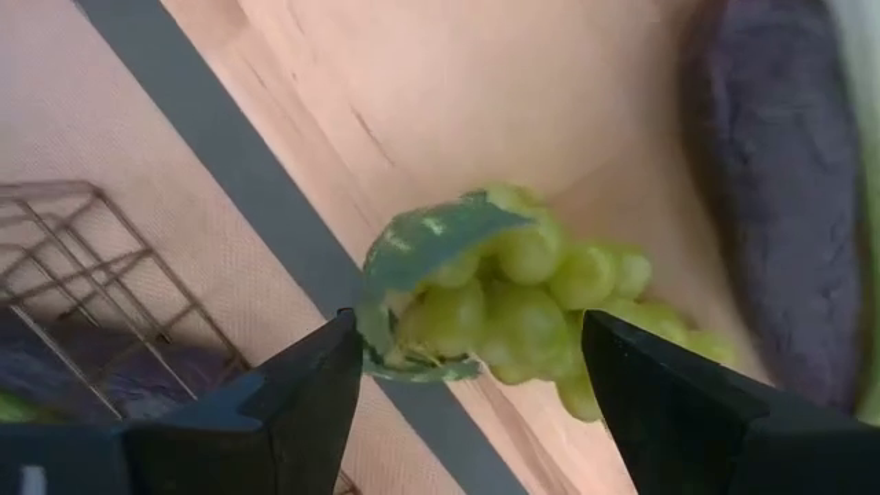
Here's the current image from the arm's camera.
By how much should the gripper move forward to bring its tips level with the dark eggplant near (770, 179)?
Approximately 25 mm.
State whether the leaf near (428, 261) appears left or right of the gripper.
Looks like left.
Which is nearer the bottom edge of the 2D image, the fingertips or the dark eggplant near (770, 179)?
The fingertips are nearer the bottom of the 2D image than the dark eggplant near (770, 179).
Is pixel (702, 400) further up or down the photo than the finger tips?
In the photo, pixel (702, 400) appears further down.
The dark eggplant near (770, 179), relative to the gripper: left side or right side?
I'd say right.
